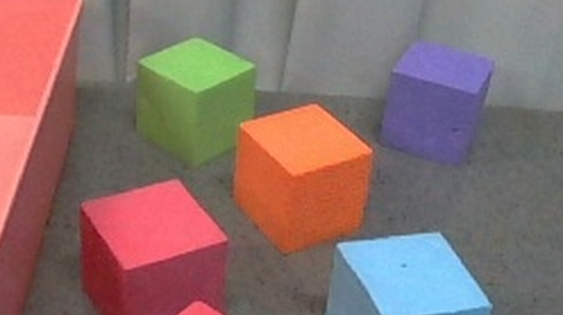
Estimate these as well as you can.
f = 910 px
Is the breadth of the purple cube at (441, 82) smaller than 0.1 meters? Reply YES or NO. YES
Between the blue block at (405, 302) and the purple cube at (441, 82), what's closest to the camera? the blue block
